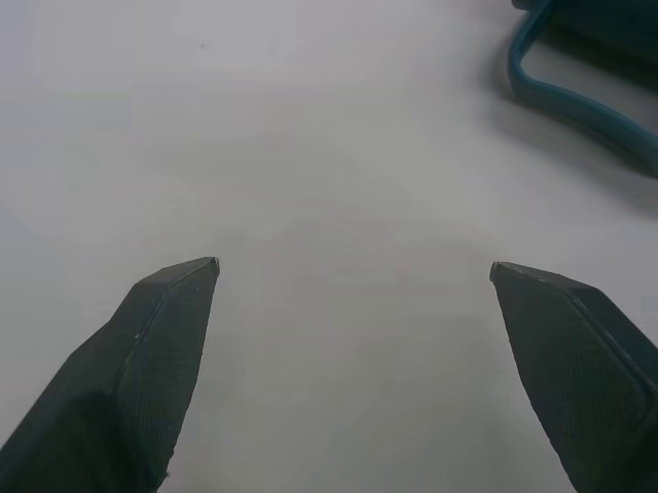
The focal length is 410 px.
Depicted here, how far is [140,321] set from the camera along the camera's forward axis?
6.4 centimetres

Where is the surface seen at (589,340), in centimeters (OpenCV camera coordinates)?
(4.3, 1.5, 6.6)

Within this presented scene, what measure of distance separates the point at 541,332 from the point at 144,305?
0.074m

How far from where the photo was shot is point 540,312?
0.263 ft

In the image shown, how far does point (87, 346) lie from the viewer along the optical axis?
62 millimetres

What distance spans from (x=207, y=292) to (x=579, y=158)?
0.435 feet

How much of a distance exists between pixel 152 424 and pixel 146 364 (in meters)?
0.010

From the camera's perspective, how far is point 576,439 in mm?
67

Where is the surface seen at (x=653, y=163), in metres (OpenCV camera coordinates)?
(0.107, -0.028, 0.132)

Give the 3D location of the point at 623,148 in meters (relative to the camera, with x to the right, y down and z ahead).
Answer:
(0.102, -0.035, 0.138)

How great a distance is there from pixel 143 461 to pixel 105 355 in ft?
0.059

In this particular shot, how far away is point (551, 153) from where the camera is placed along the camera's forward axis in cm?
14.4

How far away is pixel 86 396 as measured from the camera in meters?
0.055

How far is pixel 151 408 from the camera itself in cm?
6.4

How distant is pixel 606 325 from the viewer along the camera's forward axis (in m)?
0.065

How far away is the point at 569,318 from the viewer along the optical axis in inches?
2.80
